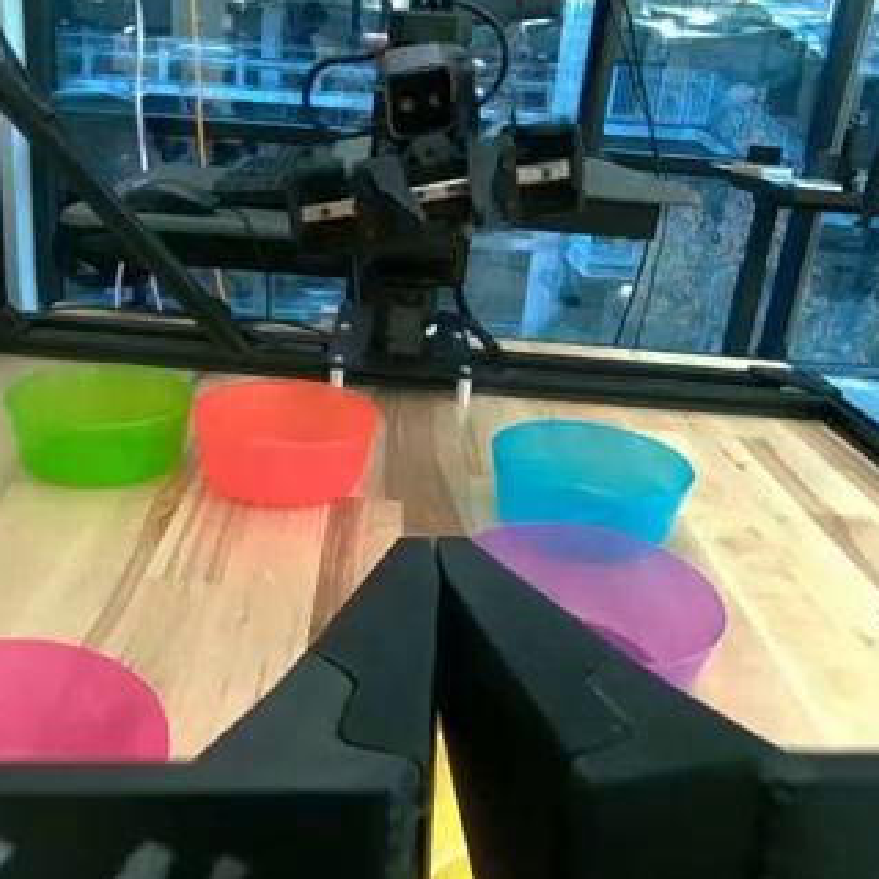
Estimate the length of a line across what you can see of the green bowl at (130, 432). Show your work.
Physical span ≈ 10.3 cm
Edge pixels: (12, 425), (185, 425)
Span in the image = 185 - 12 = 173 px
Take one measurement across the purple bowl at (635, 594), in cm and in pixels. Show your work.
Physical span ≈ 10.2 cm
Edge pixels: (531, 525), (714, 647)
Span in the image = √((714 - 531)² + (647 - 525)²) = 220 px
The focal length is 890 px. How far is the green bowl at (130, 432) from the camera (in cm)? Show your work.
Depth = focal length · physical span / span in the image = 890 · 10.3 / 173 = 53.0 cm
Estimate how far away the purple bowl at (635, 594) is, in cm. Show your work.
Depth = focal length · physical span / span in the image = 890 · 10.2 / 220 = 41.3 cm
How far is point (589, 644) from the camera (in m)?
0.075
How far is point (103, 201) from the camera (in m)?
0.716
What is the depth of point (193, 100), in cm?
348.9
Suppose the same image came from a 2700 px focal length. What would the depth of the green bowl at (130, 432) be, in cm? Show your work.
Depth = focal length · physical span / span in the image = 2700 · 10.3 / 173 = 160.8 cm
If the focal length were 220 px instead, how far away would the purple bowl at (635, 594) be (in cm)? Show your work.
Depth = focal length · physical span / span in the image = 220 · 10.2 / 220 = 10.2 cm
